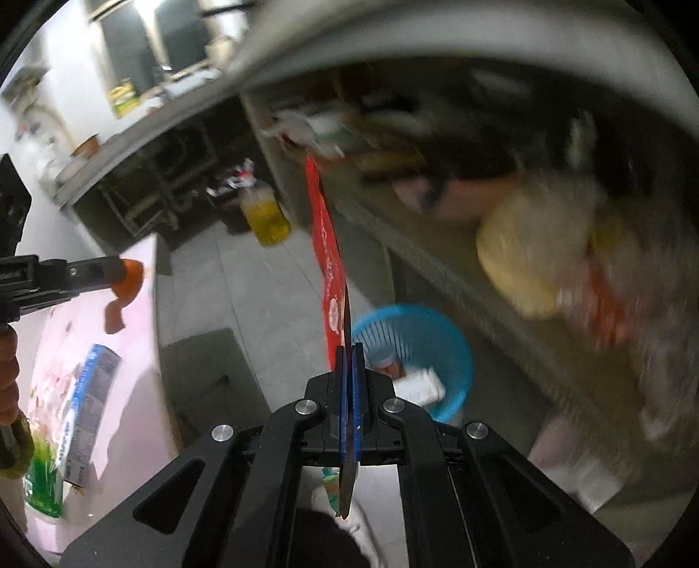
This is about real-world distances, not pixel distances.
Between the spot at (228, 264) and the spot at (291, 474), what's the distance?
Somewhere around 48.7 inches.
Give me the direct distance from the spot at (129, 362) to the spot at (412, 65).
That's roughly 40.8 inches.
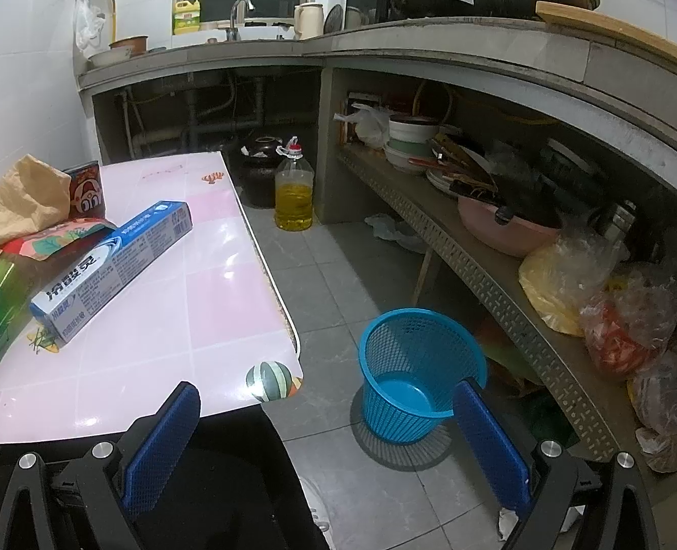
Between the spot at (300, 458) and the spot at (273, 368), what's the distance?
Somewhere around 19.4 inches.
Give me the direct distance from the spot at (348, 448) to the spot at (325, 507).
That's roughly 6.0 inches.
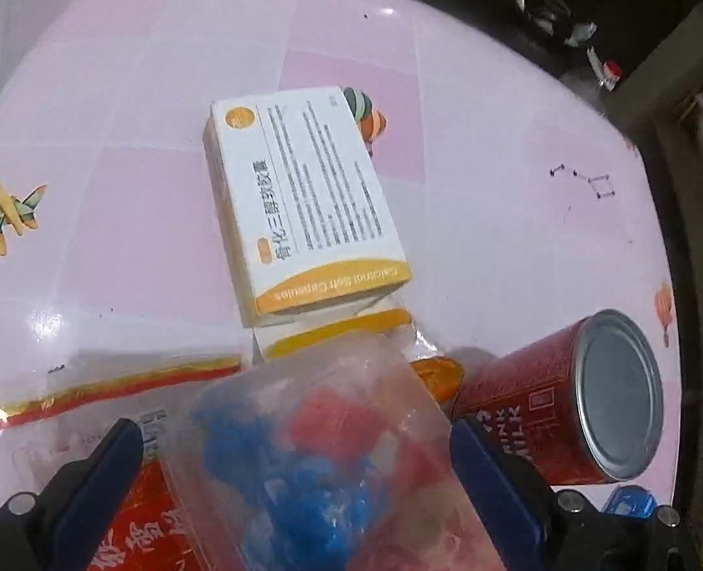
Between the spot at (218, 241) and the spot at (302, 109), what's the distance?
Somewhere around 3.2 inches.
Give me the direct distance from the spot at (113, 539) to the spot at (112, 416).
That's roughly 2.4 inches.
